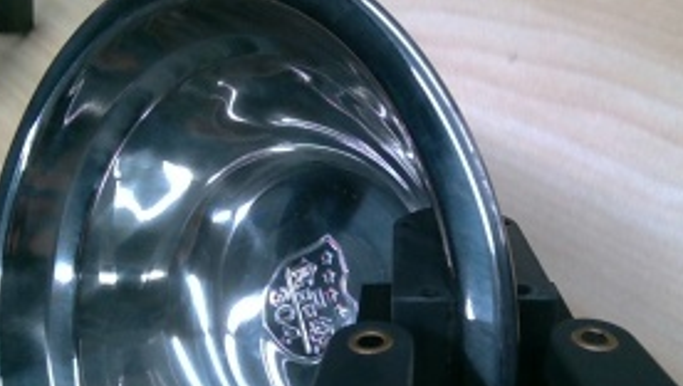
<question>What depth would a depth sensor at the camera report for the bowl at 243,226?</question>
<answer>The depth is 17.4 cm.</answer>
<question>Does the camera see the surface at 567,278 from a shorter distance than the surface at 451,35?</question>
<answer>yes</answer>
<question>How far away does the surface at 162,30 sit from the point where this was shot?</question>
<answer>Somewhere near 13.1 cm.</answer>
